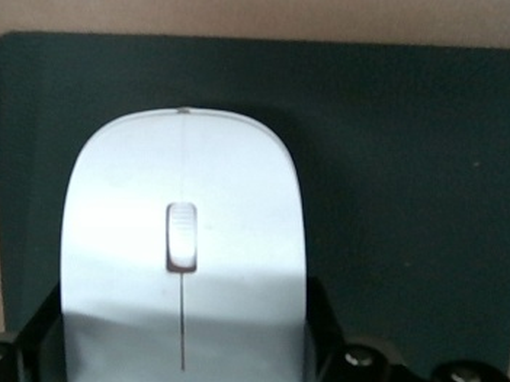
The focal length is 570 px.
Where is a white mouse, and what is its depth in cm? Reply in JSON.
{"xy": [183, 256], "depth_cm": 12.9}
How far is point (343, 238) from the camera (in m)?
0.17
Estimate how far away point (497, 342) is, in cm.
17.0
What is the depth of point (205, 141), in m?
0.14
